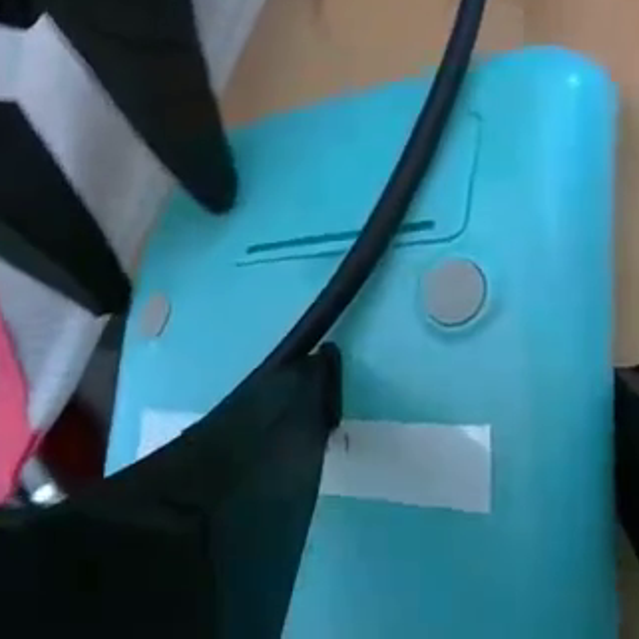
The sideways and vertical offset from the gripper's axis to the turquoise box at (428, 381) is 5 millimeters to the left and 9 millimeters up.
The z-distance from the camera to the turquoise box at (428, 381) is 96 millimeters.
